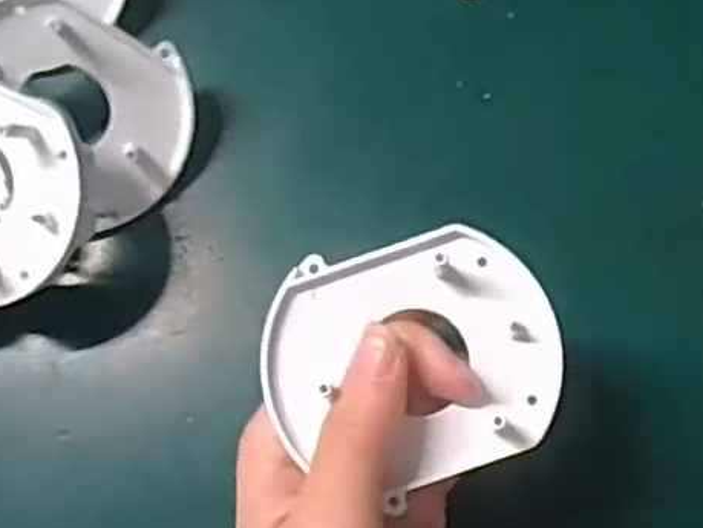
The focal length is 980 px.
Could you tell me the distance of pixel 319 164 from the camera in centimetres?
31.2

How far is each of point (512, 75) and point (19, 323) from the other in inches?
6.80

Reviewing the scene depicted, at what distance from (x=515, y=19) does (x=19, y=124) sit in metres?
0.156

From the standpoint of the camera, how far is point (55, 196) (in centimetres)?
27.6

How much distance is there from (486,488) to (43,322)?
0.145 meters

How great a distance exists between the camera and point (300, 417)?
234 millimetres

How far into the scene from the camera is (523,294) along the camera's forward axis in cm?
23.7

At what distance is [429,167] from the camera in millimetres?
309

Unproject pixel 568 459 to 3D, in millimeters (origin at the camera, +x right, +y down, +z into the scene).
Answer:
(63, 57, 275)

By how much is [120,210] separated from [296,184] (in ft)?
0.182

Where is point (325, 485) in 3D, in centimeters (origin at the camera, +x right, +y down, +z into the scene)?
(-0.6, 5.0, 21.7)

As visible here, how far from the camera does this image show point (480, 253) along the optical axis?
0.786 ft

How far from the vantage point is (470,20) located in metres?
0.321

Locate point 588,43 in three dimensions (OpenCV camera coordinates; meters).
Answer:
(0.076, -0.070, 0.316)

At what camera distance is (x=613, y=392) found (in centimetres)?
28.2

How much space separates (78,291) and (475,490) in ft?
0.450

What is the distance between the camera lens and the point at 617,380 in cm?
28.3
